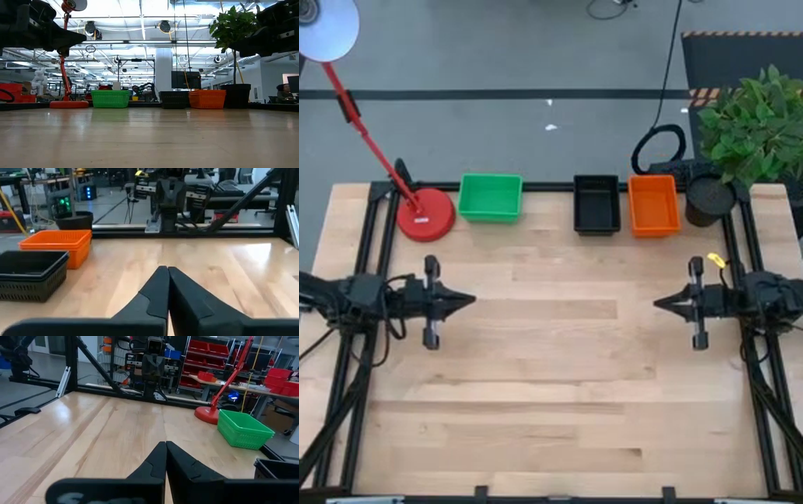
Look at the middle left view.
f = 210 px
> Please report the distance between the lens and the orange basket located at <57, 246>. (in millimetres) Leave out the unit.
496
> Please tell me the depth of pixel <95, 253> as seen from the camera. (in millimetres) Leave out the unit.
625
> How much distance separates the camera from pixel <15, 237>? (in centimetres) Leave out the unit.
350.5
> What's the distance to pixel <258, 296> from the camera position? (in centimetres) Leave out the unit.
40.3
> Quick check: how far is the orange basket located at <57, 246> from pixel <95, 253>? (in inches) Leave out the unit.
5.6
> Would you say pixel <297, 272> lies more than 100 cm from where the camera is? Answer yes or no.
No.
